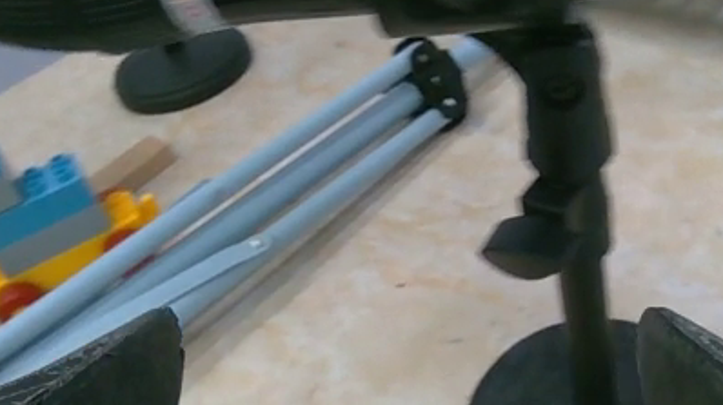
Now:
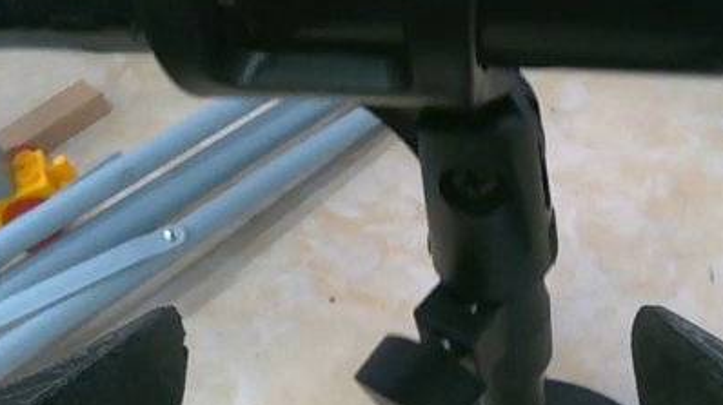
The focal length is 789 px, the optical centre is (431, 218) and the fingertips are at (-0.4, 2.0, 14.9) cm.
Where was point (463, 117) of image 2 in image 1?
[557, 35]
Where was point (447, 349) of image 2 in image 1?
[548, 217]
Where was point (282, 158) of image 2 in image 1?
[341, 178]
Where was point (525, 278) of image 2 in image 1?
[596, 165]
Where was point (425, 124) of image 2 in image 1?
[531, 45]
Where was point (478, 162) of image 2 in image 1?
[565, 71]
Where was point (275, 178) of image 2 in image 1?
[338, 194]
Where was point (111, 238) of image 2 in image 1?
[206, 251]
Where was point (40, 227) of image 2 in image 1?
[136, 252]
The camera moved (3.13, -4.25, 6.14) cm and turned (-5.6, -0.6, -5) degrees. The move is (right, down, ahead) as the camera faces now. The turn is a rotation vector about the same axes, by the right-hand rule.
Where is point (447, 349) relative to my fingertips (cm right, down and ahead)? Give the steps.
Same point in image 1: (548, 217)
Lens distortion: small
With the camera's turn undone = (548, 217) rotated by (5.6, 0.6, 5) degrees = (560, 150)
Parallax in y = 150 − 349 = -199 px
Pixels from centre = 150 − 218 = -68 px
Depth = (focal length × move down − pixels from centre × move ahead) / parallax = (789 × (-4.25) − (-68) × 6.14) / (-199) = (-3353.25 − (-417.52)) / (-199) = -2935.73 / (-199) = 14.8 cm
Right of the camera = (x − centre x) × depth / focal length = (447 − 431) × 14.8 / 789 = 0.3 cm
Down from the camera = (y − centre y) × depth / focal length = (349 − 218) × 14.8 / 789 = 2.5 cm
Offset = (right, down, depth) − fingertips = (0.3, 2.5, 14.8) − (-0.4, 2.0, 14.9) = (0.7, 0.5, -0.1) cm
Between the fingers? yes
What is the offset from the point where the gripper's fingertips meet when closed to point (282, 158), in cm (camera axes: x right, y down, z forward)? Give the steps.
Same point in image 1: (341, 178)
Lens distortion: small
With the camera's turn undone = (341, 178) rotated by (5.6, 0.6, 5) degrees = (356, 93)
Parallax in x = 356 − 282 = 74 px
Pixels from centre = 356 − 431 = -75 px
Depth = (focal length × move right − pixels from centre × move ahead) / parallax = (789 × 3.13 − (-75) × 6.14) / 74 = (2469.57 − (-460.5)) / 74 = 2930.07 / 74 = 39.6 cm
Right of the camera = (x − centre x) × depth / focal length = (282 − 431) × 39.6 / 789 = -7.5 cm
Down from the camera = (y − centre y) × depth / focal length = (158 − 218) × 39.6 / 789 = -3.0 cm
Offset = (right, down, depth) − fingertips = (-7.5, -3.0, 39.6) − (-0.4, 2.0, 14.9) = (-7.1, -5.0, 24.7) cm
Between the fingers? no
